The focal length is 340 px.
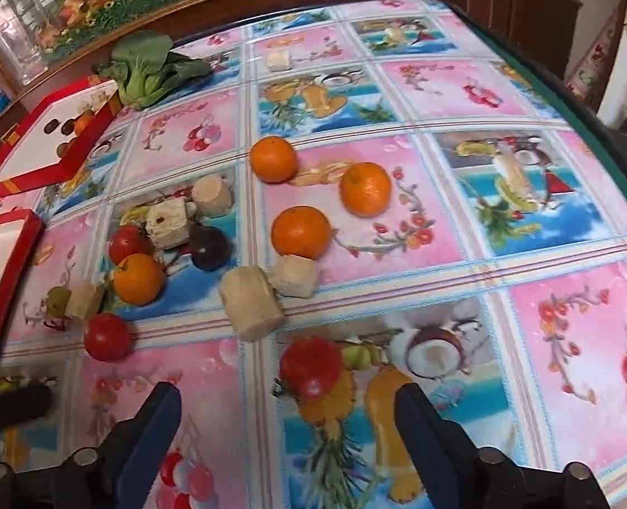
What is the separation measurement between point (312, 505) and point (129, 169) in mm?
337

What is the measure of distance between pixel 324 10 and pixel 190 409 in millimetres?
580

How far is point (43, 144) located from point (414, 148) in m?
0.534

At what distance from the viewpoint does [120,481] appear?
0.186ft

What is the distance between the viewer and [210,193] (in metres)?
0.235

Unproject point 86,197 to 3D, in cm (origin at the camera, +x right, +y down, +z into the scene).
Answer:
(-23.6, -6.8, 30.1)

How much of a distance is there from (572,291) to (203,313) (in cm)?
24.5

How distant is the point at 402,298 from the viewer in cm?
19.5

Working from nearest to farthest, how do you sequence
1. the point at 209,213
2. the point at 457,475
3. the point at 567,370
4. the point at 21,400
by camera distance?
the point at 457,475 → the point at 21,400 → the point at 567,370 → the point at 209,213

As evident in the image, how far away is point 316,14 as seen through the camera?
0.460 metres

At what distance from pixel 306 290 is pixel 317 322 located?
20mm

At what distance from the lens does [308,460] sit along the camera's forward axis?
15.0cm

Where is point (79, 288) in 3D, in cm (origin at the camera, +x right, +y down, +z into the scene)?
(-17.0, 2.1, 20.8)

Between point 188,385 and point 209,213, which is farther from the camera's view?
point 209,213

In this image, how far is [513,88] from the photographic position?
312 mm

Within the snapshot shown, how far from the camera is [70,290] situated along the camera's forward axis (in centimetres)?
23.7

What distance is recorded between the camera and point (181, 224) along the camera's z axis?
21.7 centimetres

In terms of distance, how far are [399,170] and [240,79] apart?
248 mm

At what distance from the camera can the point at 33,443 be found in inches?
6.42

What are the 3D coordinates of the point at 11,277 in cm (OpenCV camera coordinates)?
(-28.6, 1.1, 23.3)

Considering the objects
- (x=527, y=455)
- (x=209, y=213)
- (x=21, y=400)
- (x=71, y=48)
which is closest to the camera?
(x=21, y=400)

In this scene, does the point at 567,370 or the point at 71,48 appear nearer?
the point at 567,370

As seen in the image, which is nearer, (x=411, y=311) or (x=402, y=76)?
(x=411, y=311)
